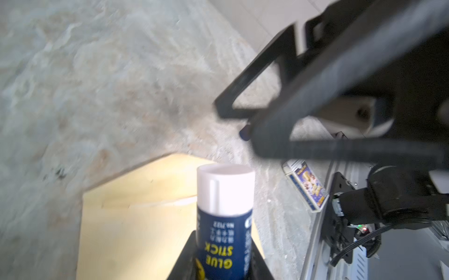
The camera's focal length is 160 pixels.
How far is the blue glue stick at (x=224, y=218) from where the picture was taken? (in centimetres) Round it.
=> 6cm
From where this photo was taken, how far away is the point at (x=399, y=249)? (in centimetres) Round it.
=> 40cm
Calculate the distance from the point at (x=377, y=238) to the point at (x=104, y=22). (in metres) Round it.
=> 0.73m
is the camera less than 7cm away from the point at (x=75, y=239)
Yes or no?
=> no
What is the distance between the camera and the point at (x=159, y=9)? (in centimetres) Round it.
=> 41cm
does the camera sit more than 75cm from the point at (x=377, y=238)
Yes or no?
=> no
